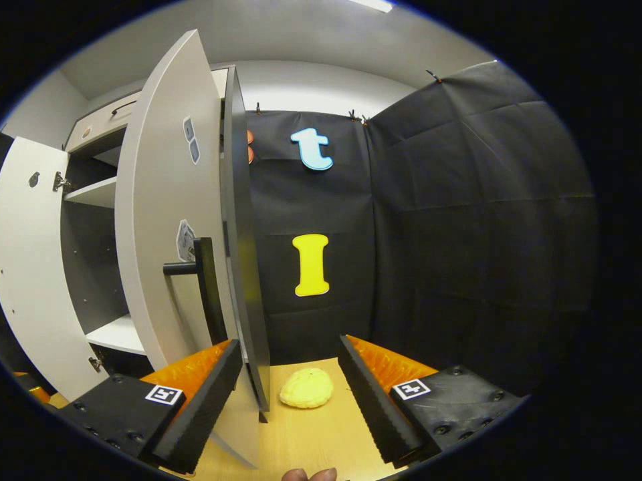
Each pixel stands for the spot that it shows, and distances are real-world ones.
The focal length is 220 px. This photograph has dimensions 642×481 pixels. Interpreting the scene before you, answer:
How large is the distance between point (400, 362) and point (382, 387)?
0.076 feet

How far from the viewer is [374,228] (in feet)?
3.668

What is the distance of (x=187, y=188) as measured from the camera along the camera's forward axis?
0.178 metres

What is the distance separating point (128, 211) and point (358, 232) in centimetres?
104.9

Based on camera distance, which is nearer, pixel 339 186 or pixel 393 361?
pixel 393 361

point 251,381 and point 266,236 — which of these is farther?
point 266,236

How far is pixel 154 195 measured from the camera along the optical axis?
111 mm

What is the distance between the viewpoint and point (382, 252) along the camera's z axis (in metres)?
1.077

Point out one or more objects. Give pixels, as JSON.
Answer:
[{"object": "table", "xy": [313, 435]}]

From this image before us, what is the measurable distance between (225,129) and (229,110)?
55 millimetres

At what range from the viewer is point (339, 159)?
42.19 inches

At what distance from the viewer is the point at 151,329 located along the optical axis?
0.088 m

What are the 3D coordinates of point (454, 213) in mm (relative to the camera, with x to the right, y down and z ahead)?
(524, -119, 712)

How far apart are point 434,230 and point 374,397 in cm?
86.7

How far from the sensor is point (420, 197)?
85.4cm

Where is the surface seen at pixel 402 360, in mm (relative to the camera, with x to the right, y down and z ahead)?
(49, 74, 96)

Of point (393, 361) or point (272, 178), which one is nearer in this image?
point (393, 361)

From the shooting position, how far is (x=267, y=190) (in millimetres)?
939
